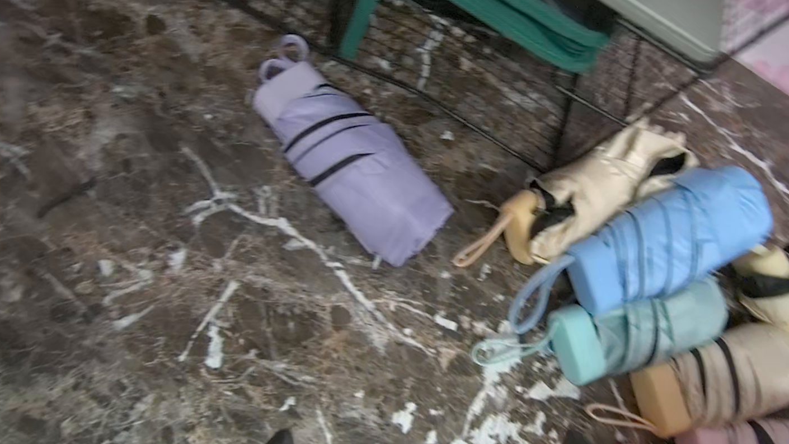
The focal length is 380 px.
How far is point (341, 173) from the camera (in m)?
0.261
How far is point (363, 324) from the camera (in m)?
0.276
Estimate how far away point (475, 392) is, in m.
0.285
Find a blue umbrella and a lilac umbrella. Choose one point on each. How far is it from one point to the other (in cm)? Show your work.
Blue umbrella: at (665, 238), depth ≈ 27.6 cm
Lilac umbrella: at (351, 163), depth ≈ 26.0 cm
Offset across the image ≈ 23.2 cm
Depth offset = 27.6 − 26.0 = 1.6 cm
Straight-line distance = √(offset across the image² + depth offset²) = √(23.2² + 1.6²) = 23.3 cm
